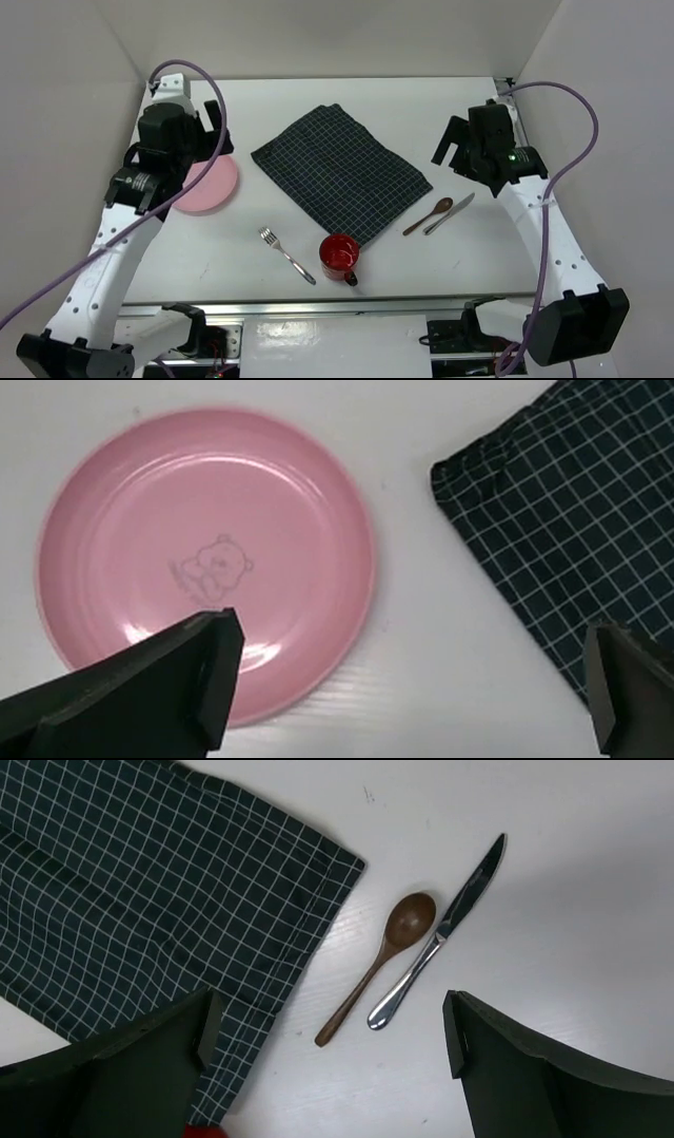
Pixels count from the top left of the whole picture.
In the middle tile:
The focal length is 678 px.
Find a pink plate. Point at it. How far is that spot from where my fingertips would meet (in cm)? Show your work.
Where the fingertips would meet: at (406, 632), depth ≈ 14.9 cm
Pink plate: at (207, 559), depth ≈ 42.7 cm
Ahead = object depth - fingertip depth = 42.7 - 14.9 = 27.8 cm
Right of the fingertips ≈ -13.8 cm
Down from the fingertips ≈ -1.5 cm
Distance = sqrt(ahead^2 + right^2 + down^2) = sqrt(27.8^2 + (-13.8)^2 + (-1.5)^2) = 31.1 cm
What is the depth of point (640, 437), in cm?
49.0
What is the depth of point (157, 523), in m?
0.43
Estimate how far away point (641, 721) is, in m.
0.12
